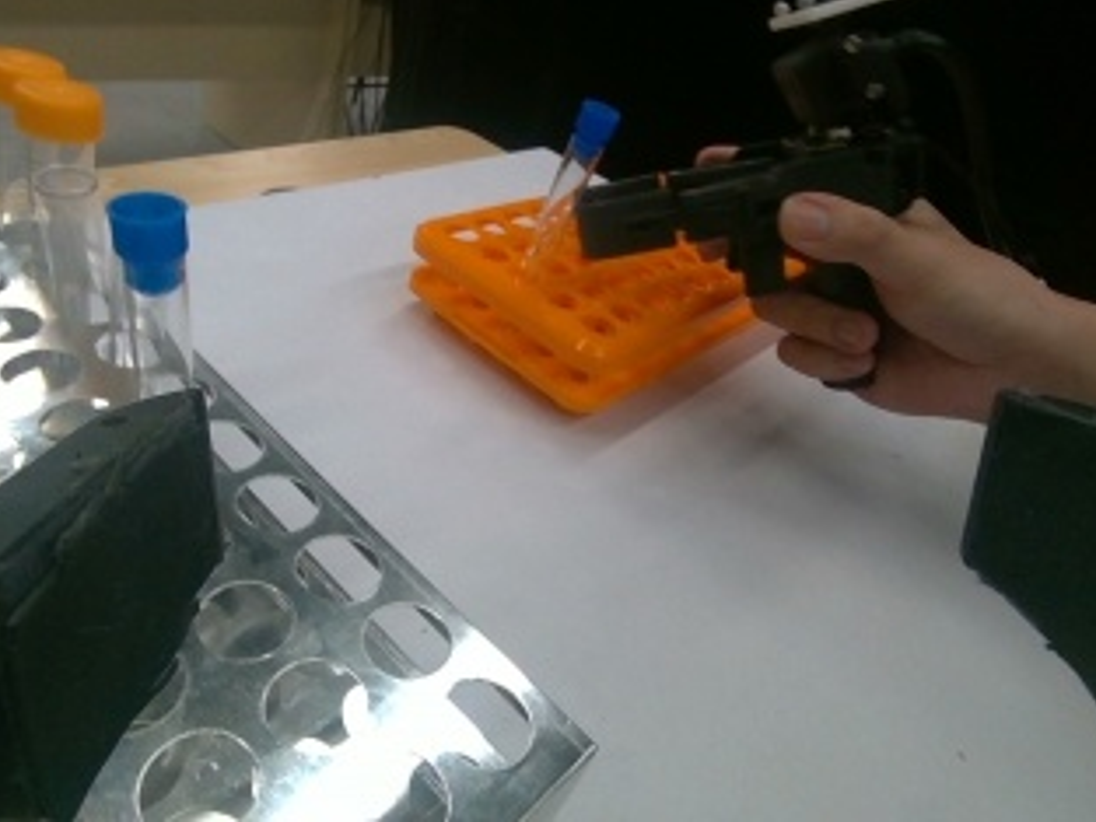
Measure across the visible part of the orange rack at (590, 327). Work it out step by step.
Physical size ~ 15.4 cm
Opposite edges: (420, 266), (702, 349)
Apparent size = sqrt((702 - 420)**2 + (349 - 266)**2) = 294 px
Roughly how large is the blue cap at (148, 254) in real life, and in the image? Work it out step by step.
Physical size ~ 2.2 cm
Opposite edges: (148, 194), (148, 292)
Apparent size = 292 - 194 = 98 px
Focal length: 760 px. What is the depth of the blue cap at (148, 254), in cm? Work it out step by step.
Depth = focal length * physical size / apparent size = 760 * 2.2 / 98 = 17.1 cm
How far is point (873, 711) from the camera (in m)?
0.268
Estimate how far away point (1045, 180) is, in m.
0.897
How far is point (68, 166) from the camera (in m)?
0.203
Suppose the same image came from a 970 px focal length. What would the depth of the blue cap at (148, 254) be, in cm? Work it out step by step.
Depth = focal length * physical size / apparent size = 970 * 2.2 / 98 = 21.8 cm
